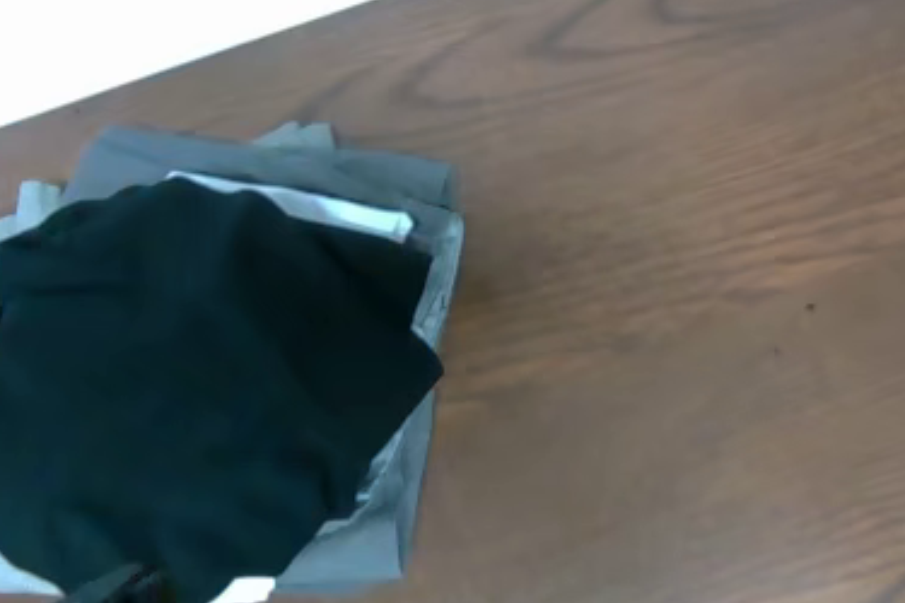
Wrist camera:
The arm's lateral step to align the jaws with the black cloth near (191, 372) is 6.0 in to the left.
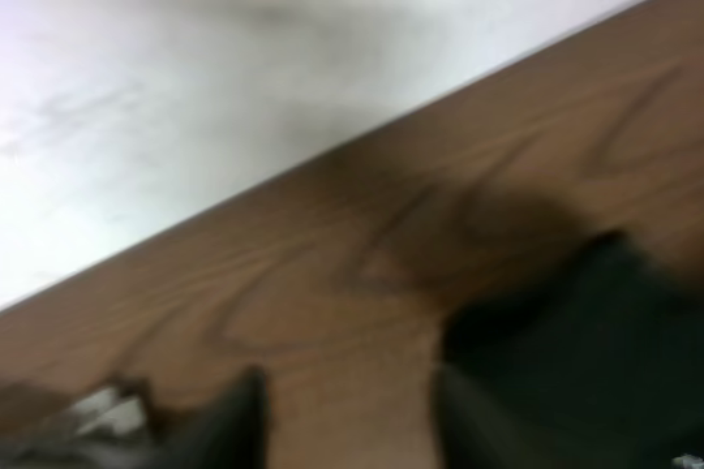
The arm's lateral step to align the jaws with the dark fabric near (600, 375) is 6.2 in to the right.
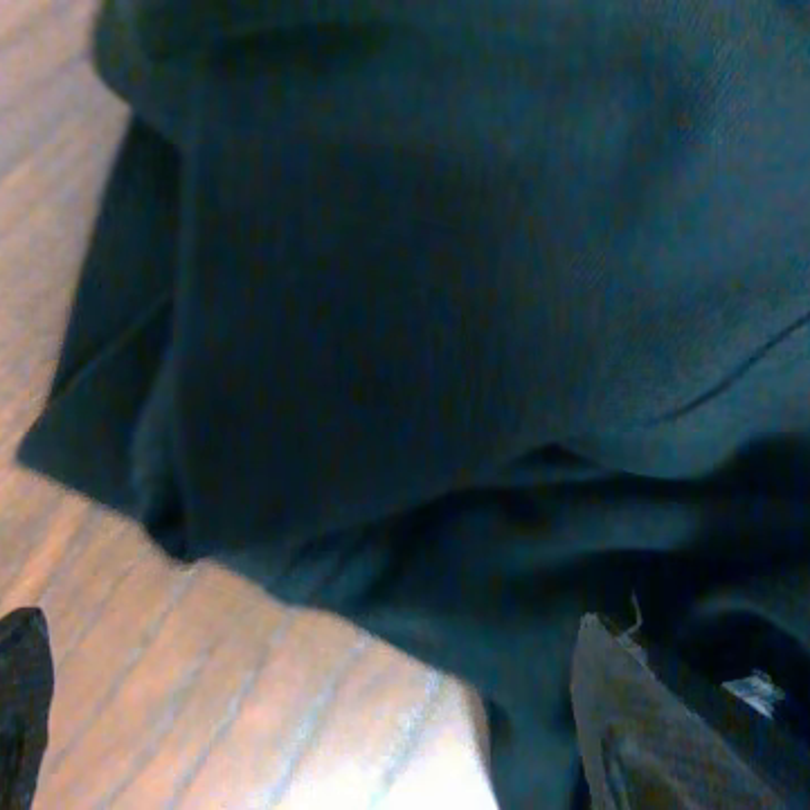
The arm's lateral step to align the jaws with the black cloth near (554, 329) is 1.9 in to the right.
